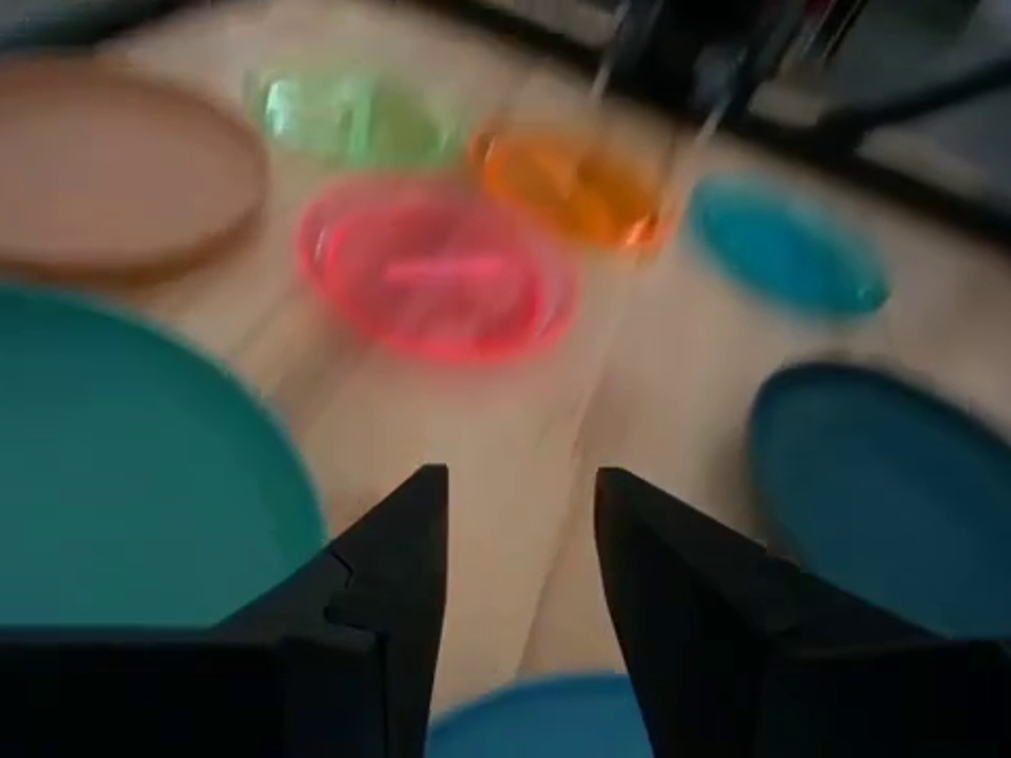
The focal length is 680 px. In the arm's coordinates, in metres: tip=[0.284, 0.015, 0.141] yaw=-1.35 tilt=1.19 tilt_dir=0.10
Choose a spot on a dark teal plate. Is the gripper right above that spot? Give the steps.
Dark teal plate: at (929, 506)
Going straight down, the gripper lands: below the image
Gap right in the image ≈ 0.282 m
Gap up in the image ≈ 0.152 m
Image right, in the arm's axes = (cos(yaw), sin(yaw)) = (cos(-1.35), sin(-1.35)) = (0.219, -0.976)
Image up, in the arm's axes = (-sin(yaw), cos(yaw)) = (0.976, 0.219)
Move = gap right * image right + gap up * image up = 0.282 * (0.219, -0.976) + 0.152 * (0.976, 0.219) = (0.210, -0.242) m
Target = tip + move = (0.284, 0.015) + (0.210, -0.242) = (0.494, -0.227) m
Length of the move = sqrt(0.210^2 + (-0.242)^2) = 0.320 m
Lined up (within 0.02 m)? 0.320 >= 0.02, so no
